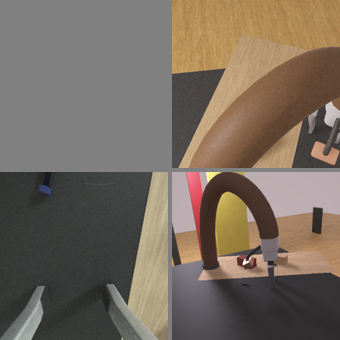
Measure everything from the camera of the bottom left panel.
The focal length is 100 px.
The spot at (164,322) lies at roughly 0.174m from the camera.
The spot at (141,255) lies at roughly 0.111m from the camera.
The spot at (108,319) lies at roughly 0.154m from the camera.
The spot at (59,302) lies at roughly 0.127m from the camera.
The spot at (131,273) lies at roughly 0.120m from the camera.
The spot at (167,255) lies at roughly 0.115m from the camera.
